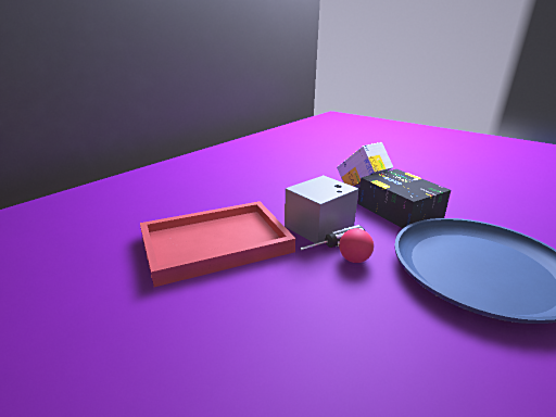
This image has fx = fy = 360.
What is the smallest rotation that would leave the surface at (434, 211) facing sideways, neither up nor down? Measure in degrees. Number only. 0
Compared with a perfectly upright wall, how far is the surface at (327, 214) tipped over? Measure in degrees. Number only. 0
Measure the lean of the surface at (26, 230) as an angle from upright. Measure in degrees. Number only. 90
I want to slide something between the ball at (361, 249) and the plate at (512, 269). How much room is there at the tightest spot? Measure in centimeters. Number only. 2.7
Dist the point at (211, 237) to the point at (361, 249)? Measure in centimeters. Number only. 20.0
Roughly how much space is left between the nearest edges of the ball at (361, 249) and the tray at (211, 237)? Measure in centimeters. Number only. 5.6
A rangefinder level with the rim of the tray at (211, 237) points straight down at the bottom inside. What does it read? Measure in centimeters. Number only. 1.3
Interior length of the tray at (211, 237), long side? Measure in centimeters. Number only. 16.2
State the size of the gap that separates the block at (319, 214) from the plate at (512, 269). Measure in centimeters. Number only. 7.0
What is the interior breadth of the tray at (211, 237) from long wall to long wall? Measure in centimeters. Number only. 10.6
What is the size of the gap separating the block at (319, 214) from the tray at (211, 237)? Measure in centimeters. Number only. 1.7
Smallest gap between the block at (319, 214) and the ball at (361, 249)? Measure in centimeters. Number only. 3.4
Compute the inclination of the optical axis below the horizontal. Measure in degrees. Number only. 26
